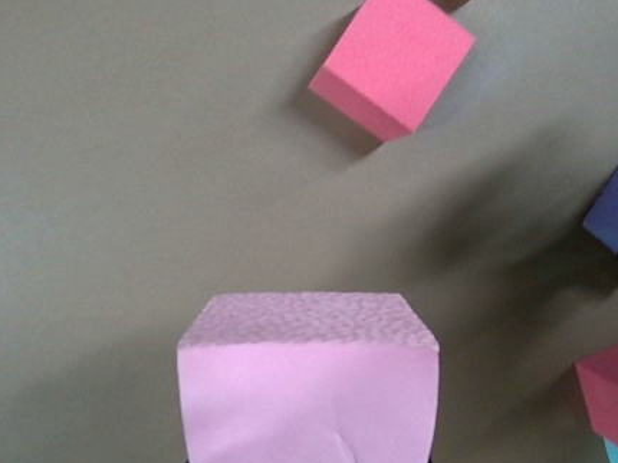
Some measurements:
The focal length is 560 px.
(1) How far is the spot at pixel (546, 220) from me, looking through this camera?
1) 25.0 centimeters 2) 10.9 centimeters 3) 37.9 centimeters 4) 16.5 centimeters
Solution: 3
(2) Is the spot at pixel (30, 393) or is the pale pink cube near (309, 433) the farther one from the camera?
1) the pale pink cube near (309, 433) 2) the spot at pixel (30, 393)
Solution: 2
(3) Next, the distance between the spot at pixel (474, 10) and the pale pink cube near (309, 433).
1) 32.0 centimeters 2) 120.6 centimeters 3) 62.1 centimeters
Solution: 1
